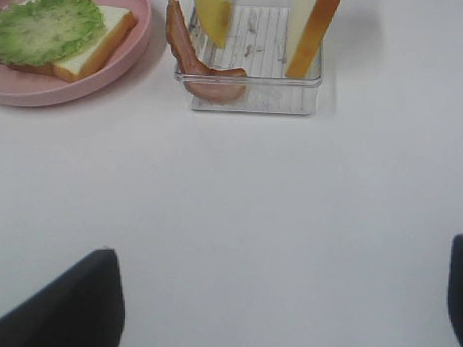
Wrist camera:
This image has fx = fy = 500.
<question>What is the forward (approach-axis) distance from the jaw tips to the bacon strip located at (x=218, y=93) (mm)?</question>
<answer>The bacon strip located at (x=218, y=93) is 351 mm ahead.</answer>
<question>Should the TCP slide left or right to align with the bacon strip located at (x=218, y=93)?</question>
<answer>left</answer>
